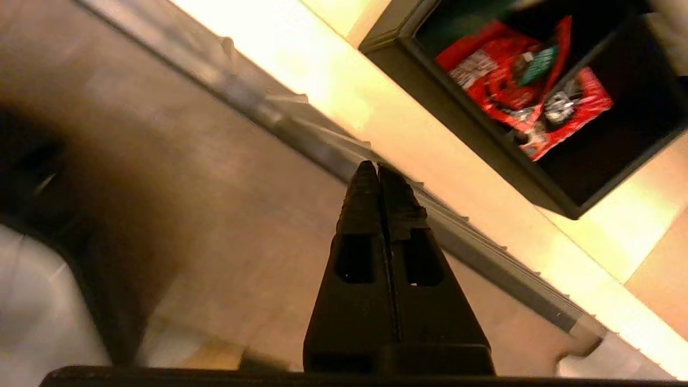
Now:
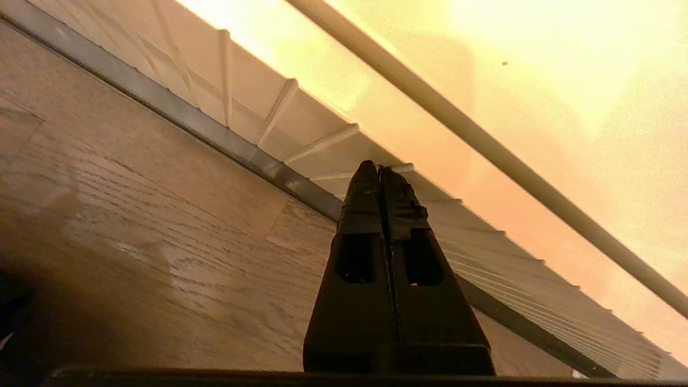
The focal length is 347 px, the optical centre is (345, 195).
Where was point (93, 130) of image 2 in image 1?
out of view
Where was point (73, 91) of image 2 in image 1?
out of view
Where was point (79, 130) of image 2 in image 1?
out of view
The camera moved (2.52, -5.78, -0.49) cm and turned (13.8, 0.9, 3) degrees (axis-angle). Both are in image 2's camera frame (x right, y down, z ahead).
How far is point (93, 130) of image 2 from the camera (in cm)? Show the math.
Match in image 1: out of view, so can't triangulate
Depth by eye ≈ 45.6 cm
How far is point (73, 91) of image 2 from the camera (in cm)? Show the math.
Match in image 1: out of view, so can't triangulate
Depth by eye ≈ 45.2 cm
